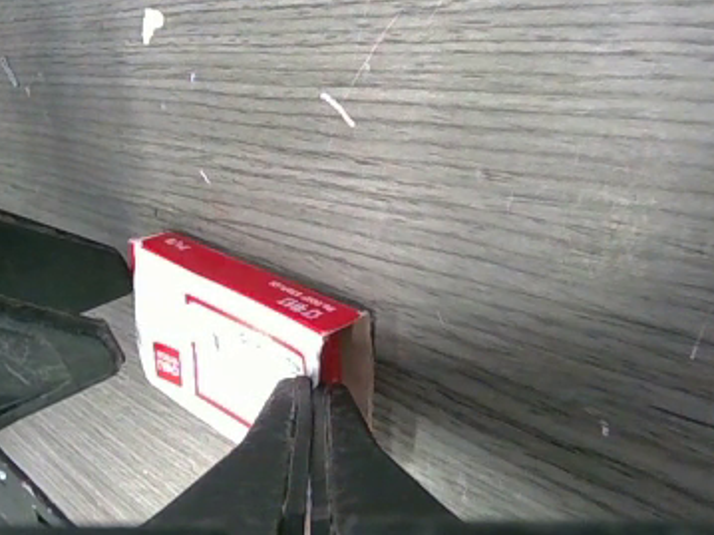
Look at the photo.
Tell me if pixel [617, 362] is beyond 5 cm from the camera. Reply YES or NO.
YES
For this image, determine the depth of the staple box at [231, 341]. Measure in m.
0.163 m
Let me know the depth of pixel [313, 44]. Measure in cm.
14.2 cm
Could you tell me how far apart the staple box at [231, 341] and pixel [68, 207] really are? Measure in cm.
10.5 cm
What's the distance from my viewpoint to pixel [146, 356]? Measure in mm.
192 mm
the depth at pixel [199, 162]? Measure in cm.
17.8 cm
